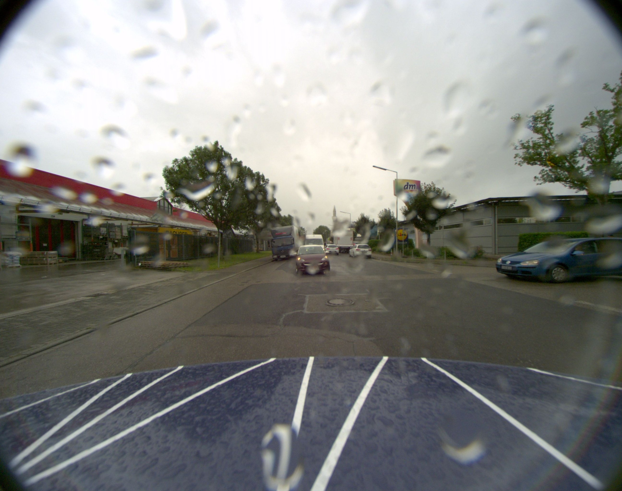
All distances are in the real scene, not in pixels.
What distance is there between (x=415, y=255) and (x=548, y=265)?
12.8m

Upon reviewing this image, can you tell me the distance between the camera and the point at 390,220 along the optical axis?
31.2 m

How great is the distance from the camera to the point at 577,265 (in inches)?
278

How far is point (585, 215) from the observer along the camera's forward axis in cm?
1938

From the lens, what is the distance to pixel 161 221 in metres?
30.8

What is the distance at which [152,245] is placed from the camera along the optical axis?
16179 millimetres

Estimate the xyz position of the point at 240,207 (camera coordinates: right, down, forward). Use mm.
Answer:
(-6912, -3901, 21031)

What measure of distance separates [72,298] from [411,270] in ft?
45.9

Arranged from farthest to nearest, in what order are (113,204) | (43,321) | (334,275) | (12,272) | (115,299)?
1. (113,204)
2. (12,272)
3. (334,275)
4. (115,299)
5. (43,321)

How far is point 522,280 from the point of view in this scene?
8159 millimetres

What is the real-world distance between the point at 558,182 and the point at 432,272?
35.6 feet

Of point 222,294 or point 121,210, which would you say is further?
point 121,210

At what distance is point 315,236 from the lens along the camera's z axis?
2292cm

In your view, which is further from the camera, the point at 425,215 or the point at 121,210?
the point at 121,210

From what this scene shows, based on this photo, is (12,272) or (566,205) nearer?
(12,272)

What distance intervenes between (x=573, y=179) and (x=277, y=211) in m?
30.1

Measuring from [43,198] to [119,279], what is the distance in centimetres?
2245

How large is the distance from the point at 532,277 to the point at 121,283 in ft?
51.2

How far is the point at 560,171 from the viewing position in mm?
11680

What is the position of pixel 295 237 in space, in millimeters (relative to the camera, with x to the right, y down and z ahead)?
(-1860, -1172, 23792)

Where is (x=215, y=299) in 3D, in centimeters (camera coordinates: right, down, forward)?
(-308, 163, 693)

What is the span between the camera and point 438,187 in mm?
19292

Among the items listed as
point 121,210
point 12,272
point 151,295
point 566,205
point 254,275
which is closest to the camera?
point 151,295
